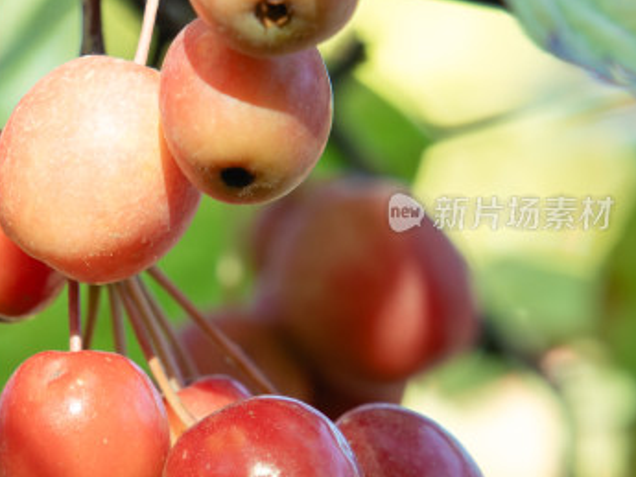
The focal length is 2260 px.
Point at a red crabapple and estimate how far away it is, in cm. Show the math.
Position in the image: (91, 172)
Edge pixels: (78, 59), (106, 282)
Size in the image = sqrt((106 - 78)^2 + (282 - 59)^2) = 225 px
Physical size: about 2.1 cm
Distance from the camera = focal length * physical size / size in the image = 2260 * 2.1 / 225 = 21.1 cm
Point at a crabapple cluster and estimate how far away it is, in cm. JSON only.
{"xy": [194, 433], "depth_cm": 21.7}
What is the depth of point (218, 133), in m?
0.202
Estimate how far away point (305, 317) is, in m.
0.325
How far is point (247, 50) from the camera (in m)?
0.200
